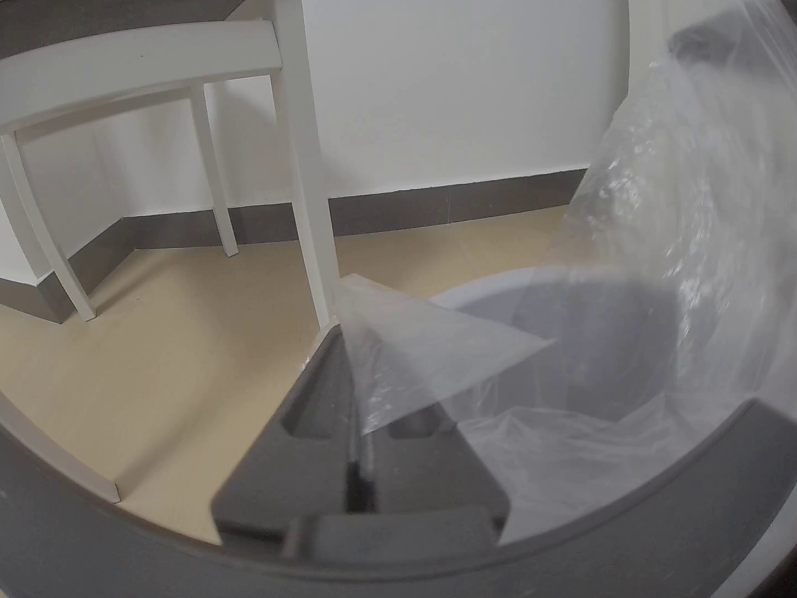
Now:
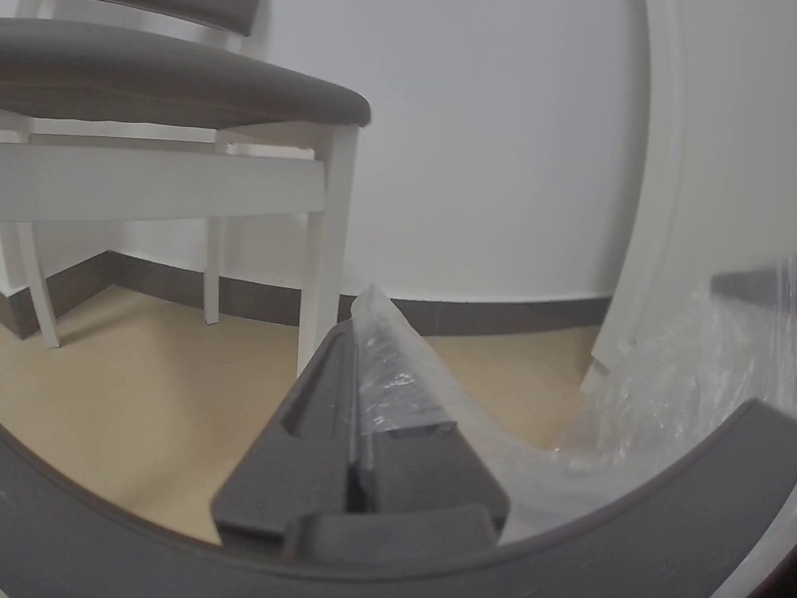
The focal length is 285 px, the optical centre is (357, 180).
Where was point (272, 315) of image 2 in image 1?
[286, 233]
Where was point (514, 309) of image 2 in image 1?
[523, 184]
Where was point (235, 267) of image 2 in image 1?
[240, 194]
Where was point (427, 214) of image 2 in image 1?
[415, 98]
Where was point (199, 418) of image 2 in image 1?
[232, 339]
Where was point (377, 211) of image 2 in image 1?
[364, 104]
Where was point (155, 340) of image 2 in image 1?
[182, 283]
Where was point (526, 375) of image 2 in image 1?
[545, 245]
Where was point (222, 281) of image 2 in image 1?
[232, 212]
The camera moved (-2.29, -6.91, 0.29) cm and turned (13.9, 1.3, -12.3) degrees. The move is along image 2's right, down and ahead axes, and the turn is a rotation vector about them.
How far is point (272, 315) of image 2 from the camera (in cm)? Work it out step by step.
Same point in image 1: (286, 233)
Lens distortion: too large to triangulate
Depth by eye ≈ 57.7 cm
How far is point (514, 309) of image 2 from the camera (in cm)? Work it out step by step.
Same point in image 1: (523, 184)
Lens distortion: too large to triangulate
Depth by eye ≈ 59.6 cm
